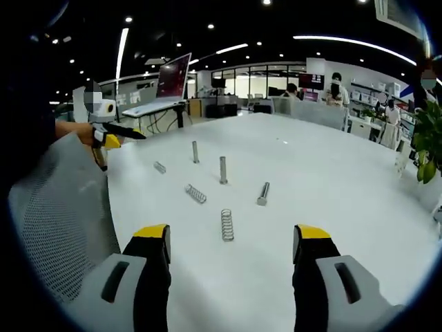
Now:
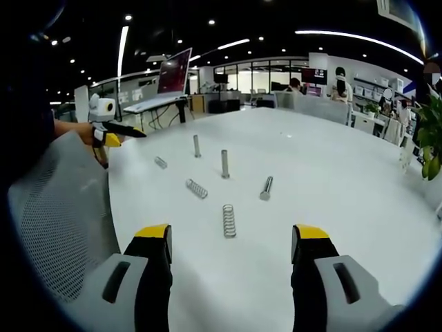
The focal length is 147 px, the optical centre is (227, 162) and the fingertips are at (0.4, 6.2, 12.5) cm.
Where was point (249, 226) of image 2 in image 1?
[247, 230]
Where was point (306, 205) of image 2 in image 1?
[302, 210]
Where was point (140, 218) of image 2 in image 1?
[139, 222]
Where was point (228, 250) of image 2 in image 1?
[226, 254]
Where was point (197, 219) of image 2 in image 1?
[196, 223]
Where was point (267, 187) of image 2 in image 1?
[264, 192]
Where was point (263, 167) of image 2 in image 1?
[260, 172]
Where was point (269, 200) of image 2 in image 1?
[266, 206]
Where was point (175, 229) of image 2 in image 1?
[174, 233]
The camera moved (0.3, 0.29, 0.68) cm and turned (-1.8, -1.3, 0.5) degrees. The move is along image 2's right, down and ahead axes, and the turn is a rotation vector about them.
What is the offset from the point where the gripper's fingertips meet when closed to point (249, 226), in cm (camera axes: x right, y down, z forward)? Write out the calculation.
In image 1: (247, 230)
Lens distortion: small
With the camera's turn undone = (247, 230) rotated by (1.8, 1.3, -0.5) degrees = (251, 225)
Parallax in x = 251 − 249 = 2 px, too small to triangulate
Depth ≈ 18.7 cm
Right of the camera ≈ 3.1 cm
Down from the camera ≈ 8.9 cm
Offset = (right, down, depth) − fingertips = (3.1, 8.9, 18.7) − (0.4, 6.2, 12.5) = (2.7, 2.7, 6.2) cm
Would closing now pinch that exact spot? no
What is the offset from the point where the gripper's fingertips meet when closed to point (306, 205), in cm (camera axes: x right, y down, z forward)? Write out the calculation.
In image 1: (302, 210)
Lens distortion: too large to triangulate
Depth ≈ 21.0 cm
Right of the camera ≈ 13.1 cm
Down from the camera ≈ 7.1 cm
Offset = (right, down, depth) − fingertips = (13.1, 7.1, 21.0) − (0.4, 6.2, 12.5) = (12.7, 0.9, 8.5) cm
Would closing now pinch that exact spot? no
